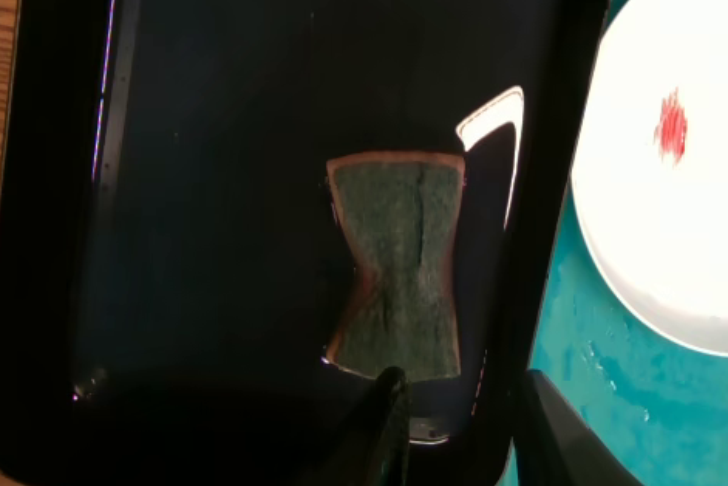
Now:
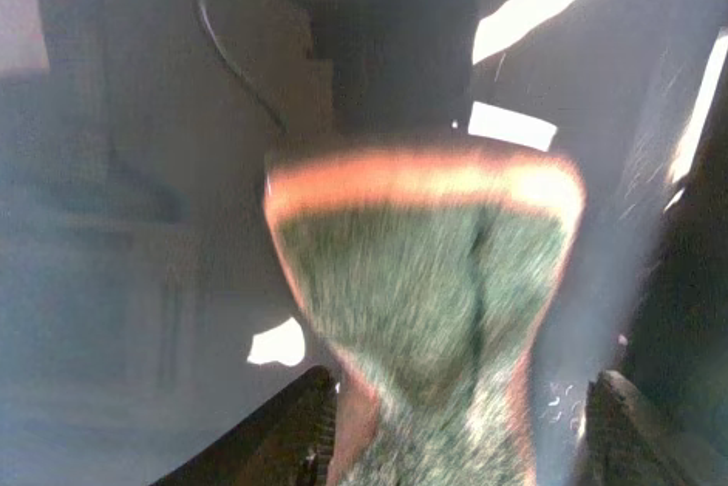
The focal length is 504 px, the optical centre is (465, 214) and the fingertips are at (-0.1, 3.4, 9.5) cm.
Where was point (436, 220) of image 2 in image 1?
[401, 167]
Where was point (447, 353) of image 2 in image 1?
[406, 230]
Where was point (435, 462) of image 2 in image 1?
[403, 297]
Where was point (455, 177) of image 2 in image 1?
[409, 155]
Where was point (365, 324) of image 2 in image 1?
[373, 219]
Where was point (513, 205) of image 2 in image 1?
[434, 163]
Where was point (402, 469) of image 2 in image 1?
[387, 305]
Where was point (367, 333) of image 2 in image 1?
[373, 224]
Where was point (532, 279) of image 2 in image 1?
[443, 198]
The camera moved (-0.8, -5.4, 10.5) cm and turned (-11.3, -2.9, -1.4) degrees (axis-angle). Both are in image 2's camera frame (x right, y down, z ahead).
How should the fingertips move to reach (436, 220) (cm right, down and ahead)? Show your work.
In image 1: (401, 167)
Lens distortion: small
Without the rotation = (401, 167) rotated by (11.3, 2.9, 1.4) degrees = (427, 63)
Shift in y = 63 − 220 = -157 px
Pixels from centre = 63 − 214 = -151 px
Depth = (focal length × move down − pixels from centre × move ahead) / shift = (504 × (-5.4) − (-151) × 10.5) / (-157) = (-2721.6 − (-1585.5)) / (-157) = -1136.1 / (-157) = 7.2 cm
Right of the camera = (x − centre x) × depth / focal length = (436 − 465) × 7.2 / 504 = -0.4 cm
Down from the camera = (y − centre y) × depth / focal length = (220 − 214) × 7.2 / 504 = 0.1 cm
Offset = (right, down, depth) − fingertips = (-0.4, 0.1, 7.2) − (-0.1, 3.4, 9.5) = (-0.3, -3.3, -2.3) cm
Would the fingertips close on that exact spot? no
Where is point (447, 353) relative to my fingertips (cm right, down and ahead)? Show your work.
In image 1: (406, 230)
Lens distortion: small
Without the rotation = (406, 230) rotated by (11.3, 2.9, 1.4) degrees = (432, 129)
Shift in y = 129 − 353 = -224 px
Pixels from centre = 129 − 214 = -85 px
Depth = (focal length × move down − pixels from centre × move ahead) / shift = (504 × (-5.4) − (-85) × 10.5) / (-224) = (-2721.6 − (-892.5)) / (-224) = -1829.1 / (-224) = 8.2 cm
Right of the camera = (x − centre x) × depth / focal length = (447 − 465) × 8.2 / 504 = -0.3 cm
Down from the camera = (y − centre y) × depth / focal length = (353 − 214) × 8.2 / 504 = 2.3 cm
Offset = (right, down, depth) − fingertips = (-0.3, 2.3, 8.2) − (-0.1, 3.4, 9.5) = (-0.2, -1.1, -1.3) cm
Would the fingertips close on that exact spot? maybe
